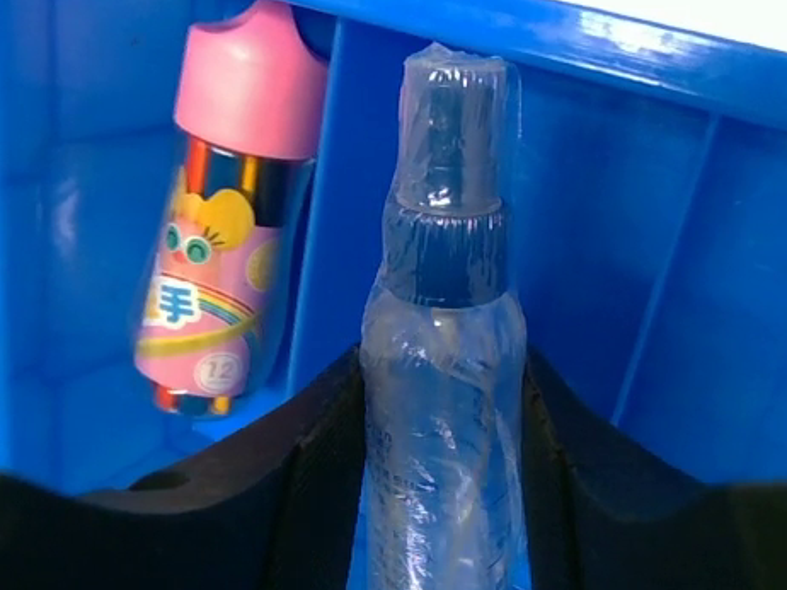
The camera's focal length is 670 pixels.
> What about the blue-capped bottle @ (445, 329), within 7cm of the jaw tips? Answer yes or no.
Yes.
